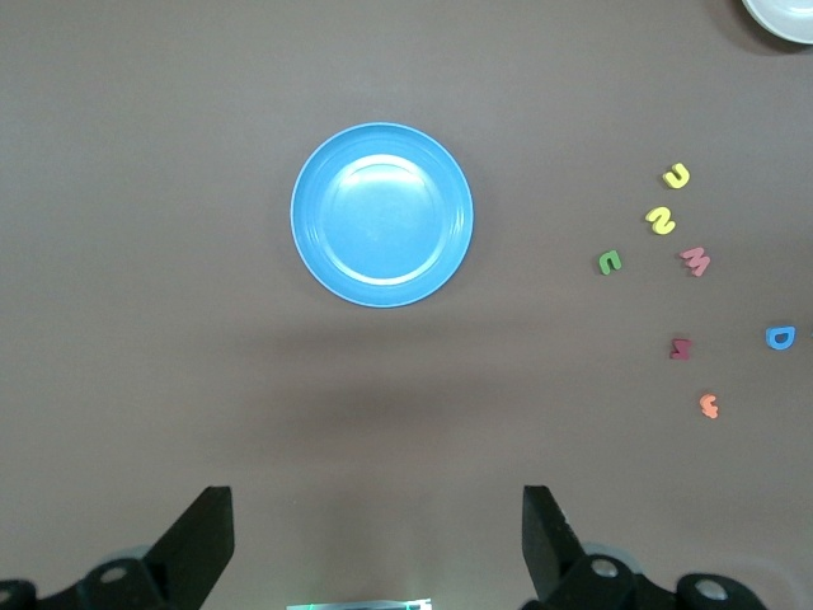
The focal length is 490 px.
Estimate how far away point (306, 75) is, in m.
0.522
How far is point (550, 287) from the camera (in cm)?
58.2
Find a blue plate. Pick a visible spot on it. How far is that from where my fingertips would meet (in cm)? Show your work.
Where the fingertips would meet: pixel (379, 496), depth ≈ 16.4 cm
Blue plate: pixel (382, 212), depth ≈ 54.8 cm
Ahead = object depth − fingertip depth = 54.8 − 16.4 = 38.4 cm
Right of the fingertips ≈ -2.0 cm
Down from the fingertips ≈ -17.1 cm
Straight-line distance = √(ahead² + right² + down²) = √(38.4² + (-2.0)² + (-17.1)²) = 42.1 cm
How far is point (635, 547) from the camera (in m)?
0.657
